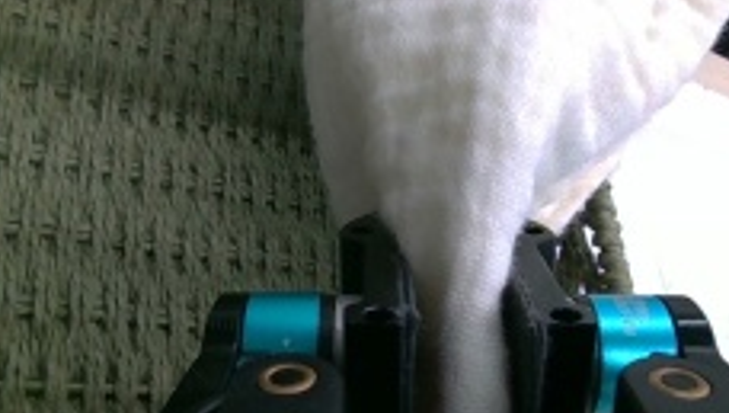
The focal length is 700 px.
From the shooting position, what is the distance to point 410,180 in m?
0.11

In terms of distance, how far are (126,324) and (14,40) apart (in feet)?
0.34

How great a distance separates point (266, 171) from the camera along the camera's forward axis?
266 mm

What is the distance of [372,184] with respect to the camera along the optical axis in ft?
0.38

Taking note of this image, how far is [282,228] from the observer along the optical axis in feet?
0.85

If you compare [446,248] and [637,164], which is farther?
[637,164]

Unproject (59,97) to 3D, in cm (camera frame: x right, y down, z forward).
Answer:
(-10.1, -3.6, 23.3)

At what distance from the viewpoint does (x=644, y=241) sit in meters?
0.40

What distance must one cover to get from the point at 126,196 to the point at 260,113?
0.07 m

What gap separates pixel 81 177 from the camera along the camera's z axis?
0.22 m

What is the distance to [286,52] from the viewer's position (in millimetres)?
298

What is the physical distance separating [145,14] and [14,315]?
0.13 metres

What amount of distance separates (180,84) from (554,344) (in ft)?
0.69

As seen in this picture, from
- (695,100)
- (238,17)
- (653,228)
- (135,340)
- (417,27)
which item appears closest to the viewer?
(417,27)

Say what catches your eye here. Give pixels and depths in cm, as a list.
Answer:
- cloth (497, 94): 10.3 cm

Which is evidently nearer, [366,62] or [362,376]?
[362,376]

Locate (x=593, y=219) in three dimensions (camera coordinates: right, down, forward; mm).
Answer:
(59, 3, 177)

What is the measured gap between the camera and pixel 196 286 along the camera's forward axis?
22.9cm
